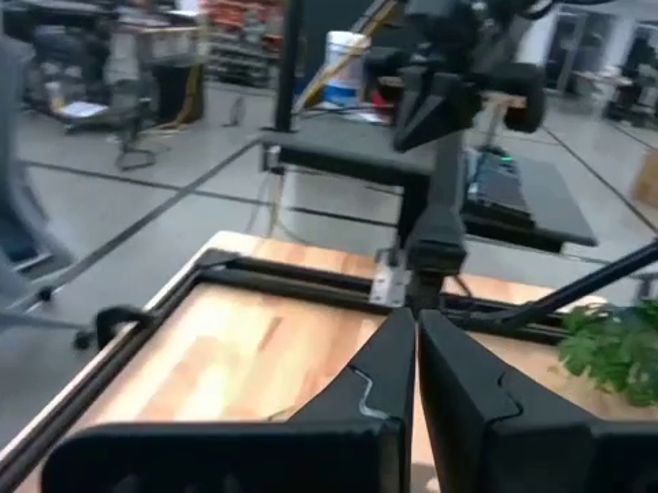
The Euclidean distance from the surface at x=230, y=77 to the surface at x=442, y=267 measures 499 cm.
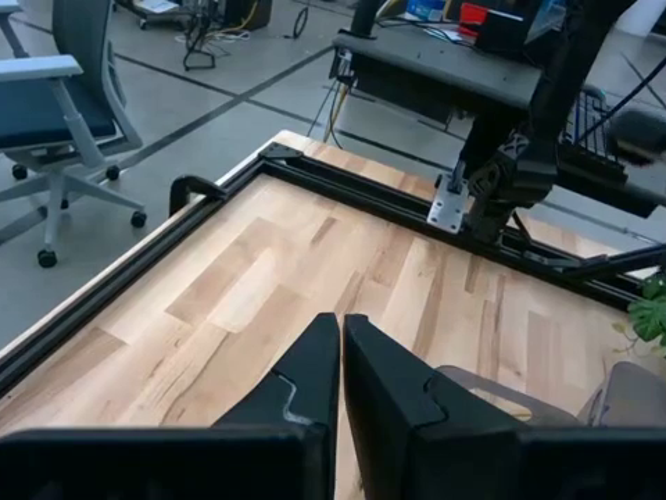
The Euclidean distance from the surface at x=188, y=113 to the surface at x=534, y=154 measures 246 cm.
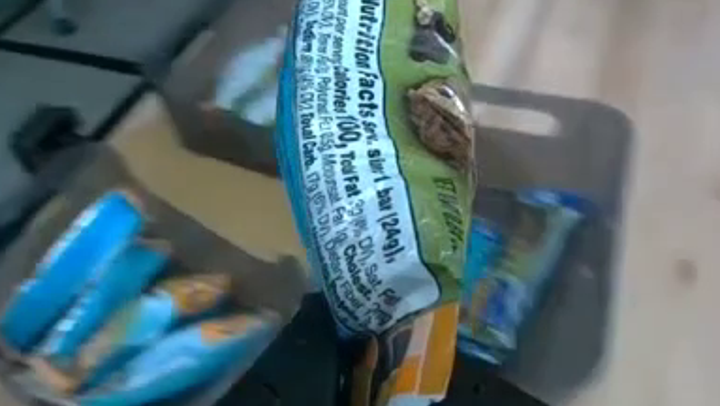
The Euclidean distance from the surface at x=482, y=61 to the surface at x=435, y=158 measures 49 cm.
